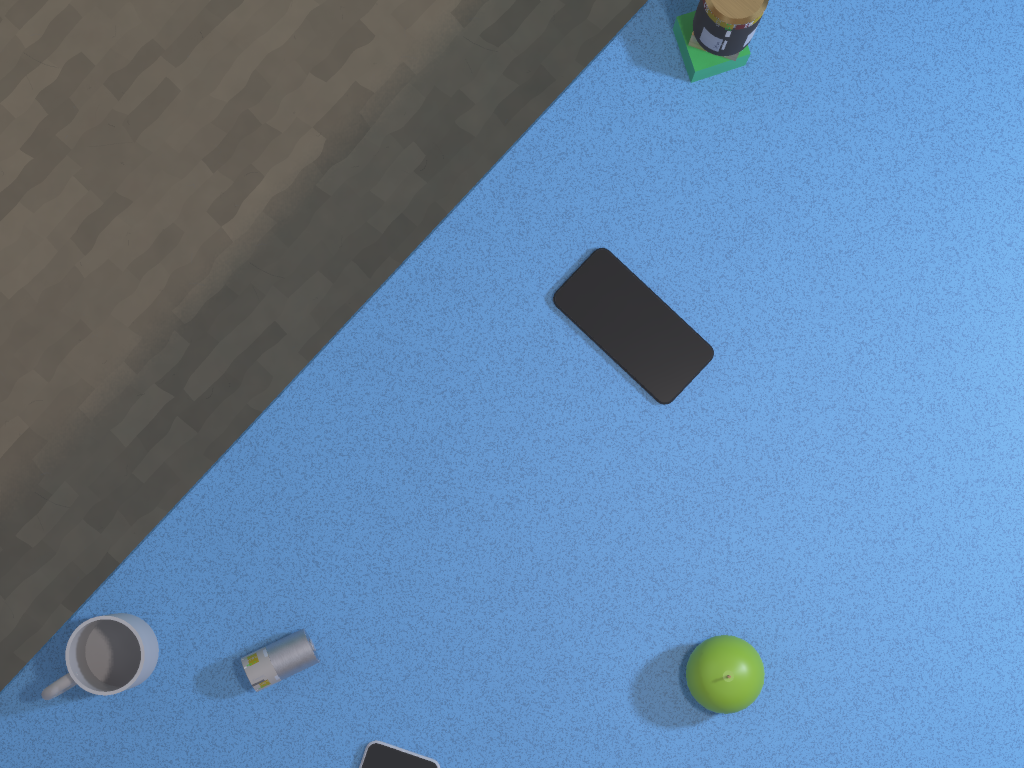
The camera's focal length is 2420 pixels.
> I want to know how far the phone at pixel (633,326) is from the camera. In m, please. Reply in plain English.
Around 2.15 m.
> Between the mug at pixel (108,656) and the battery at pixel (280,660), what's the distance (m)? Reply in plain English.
0.16 m or so.
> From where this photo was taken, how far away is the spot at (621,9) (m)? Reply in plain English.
The spot at (621,9) sits about 2.84 m away.
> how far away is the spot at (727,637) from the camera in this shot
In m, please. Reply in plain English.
Somewhere near 2.10 m.
